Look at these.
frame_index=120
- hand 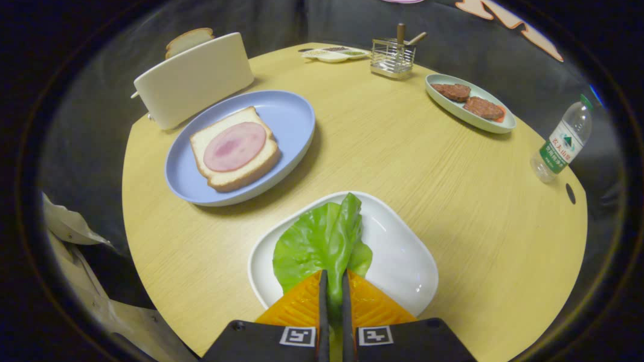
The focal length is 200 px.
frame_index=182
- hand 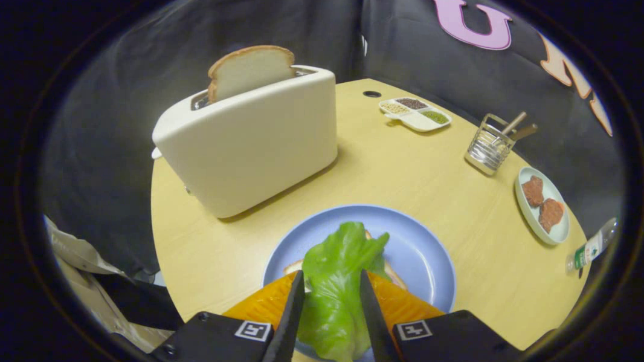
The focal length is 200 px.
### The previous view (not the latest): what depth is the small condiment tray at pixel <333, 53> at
~454 millimetres.

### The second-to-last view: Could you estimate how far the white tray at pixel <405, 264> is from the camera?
~146 millimetres.

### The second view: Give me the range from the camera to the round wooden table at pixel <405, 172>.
~308 millimetres.

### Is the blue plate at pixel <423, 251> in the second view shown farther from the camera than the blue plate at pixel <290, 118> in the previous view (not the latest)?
No.

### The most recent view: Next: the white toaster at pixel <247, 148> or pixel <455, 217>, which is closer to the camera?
The white toaster at pixel <247, 148>.

